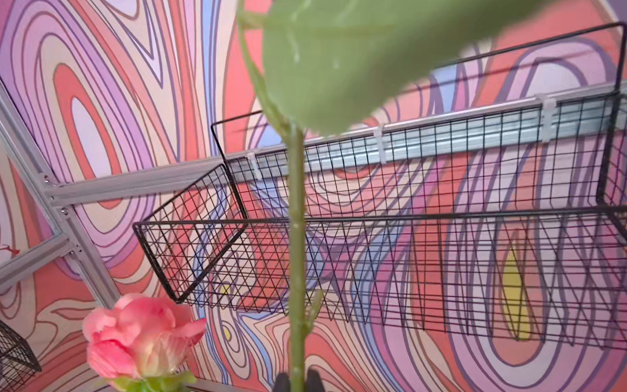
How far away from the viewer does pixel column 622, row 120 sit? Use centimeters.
Close to 24.8 centimeters.
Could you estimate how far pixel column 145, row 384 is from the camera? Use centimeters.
It's about 18.8 centimeters away.
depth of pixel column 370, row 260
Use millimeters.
Looks like 432 millimeters.
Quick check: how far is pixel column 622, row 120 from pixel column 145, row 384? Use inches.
My estimate is 15.0 inches.
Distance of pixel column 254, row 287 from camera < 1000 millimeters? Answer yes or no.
yes
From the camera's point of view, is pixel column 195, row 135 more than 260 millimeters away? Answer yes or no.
yes
